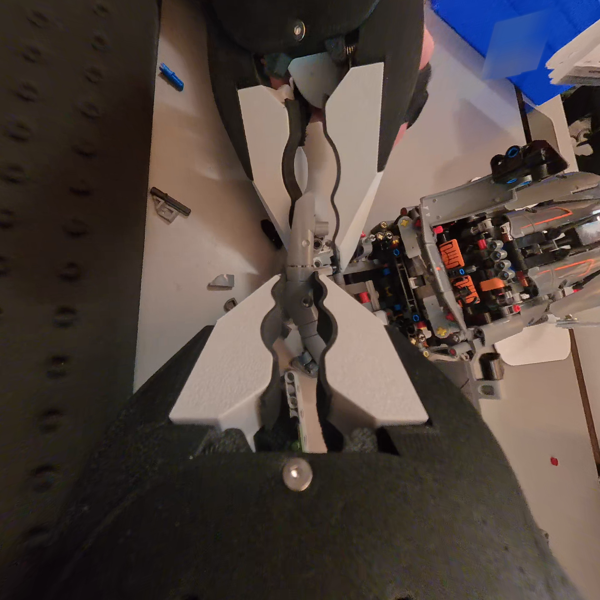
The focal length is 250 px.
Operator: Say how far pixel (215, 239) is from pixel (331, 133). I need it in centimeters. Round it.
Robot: Somewhere around 9 centimeters.
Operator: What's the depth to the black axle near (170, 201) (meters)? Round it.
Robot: Around 0.15 meters.
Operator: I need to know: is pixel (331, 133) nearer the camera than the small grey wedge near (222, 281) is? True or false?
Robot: True
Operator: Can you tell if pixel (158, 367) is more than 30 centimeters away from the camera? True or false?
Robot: False
